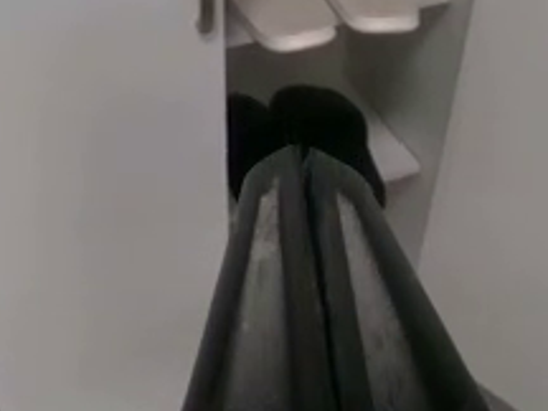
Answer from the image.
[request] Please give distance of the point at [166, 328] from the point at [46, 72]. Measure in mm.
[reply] I get 278mm.
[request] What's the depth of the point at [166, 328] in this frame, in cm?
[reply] Looks like 69.3cm.
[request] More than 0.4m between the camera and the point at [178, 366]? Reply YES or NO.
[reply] YES
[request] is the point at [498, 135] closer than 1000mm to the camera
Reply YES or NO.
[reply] YES
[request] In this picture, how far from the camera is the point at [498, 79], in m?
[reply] It's about 0.650m away.
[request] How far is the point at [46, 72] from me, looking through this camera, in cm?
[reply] About 48.7cm from the camera.
